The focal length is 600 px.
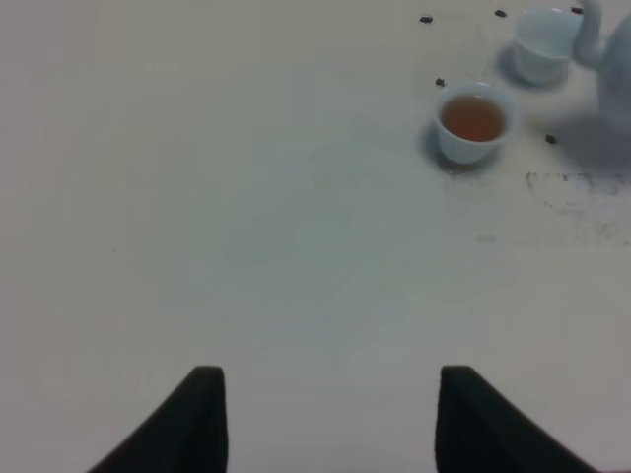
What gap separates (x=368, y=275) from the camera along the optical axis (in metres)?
0.346

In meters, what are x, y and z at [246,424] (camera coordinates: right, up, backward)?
(-0.036, -0.090, -0.295)

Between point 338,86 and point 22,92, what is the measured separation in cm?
22.2

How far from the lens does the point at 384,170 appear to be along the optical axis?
0.393 meters

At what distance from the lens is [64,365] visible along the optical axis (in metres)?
0.309

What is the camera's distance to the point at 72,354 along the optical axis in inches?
12.32

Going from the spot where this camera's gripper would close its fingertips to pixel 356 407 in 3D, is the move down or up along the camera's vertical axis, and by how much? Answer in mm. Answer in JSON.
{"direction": "down", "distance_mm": 54}

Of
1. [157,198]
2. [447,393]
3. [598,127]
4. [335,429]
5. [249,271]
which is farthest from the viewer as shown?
[598,127]

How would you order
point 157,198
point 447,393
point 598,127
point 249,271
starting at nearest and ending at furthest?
1. point 447,393
2. point 249,271
3. point 157,198
4. point 598,127

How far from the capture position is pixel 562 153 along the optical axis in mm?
408

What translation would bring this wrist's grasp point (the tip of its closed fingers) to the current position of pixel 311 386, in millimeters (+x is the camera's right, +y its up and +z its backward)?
(-8, -45, -183)

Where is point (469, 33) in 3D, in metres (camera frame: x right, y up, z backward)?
(0.117, 0.162, -0.474)

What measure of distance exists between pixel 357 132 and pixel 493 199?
102 mm

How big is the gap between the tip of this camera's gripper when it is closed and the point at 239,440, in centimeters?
18.4

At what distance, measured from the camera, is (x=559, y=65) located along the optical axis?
1.363 feet

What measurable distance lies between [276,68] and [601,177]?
0.239 m

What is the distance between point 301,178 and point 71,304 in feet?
0.509

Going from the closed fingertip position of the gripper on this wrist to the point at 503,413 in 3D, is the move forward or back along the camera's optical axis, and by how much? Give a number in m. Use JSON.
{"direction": "back", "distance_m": 0.026}

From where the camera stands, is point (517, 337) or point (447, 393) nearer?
point (447, 393)

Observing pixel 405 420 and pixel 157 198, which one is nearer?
pixel 405 420

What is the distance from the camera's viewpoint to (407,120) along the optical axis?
0.419 metres

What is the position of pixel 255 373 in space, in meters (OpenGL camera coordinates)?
(-0.034, -0.069, -0.310)

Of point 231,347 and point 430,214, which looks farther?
point 430,214

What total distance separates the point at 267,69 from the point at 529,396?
0.288m

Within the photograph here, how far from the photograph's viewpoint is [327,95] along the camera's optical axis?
431mm

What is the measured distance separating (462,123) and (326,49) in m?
0.134

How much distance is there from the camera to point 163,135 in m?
0.404
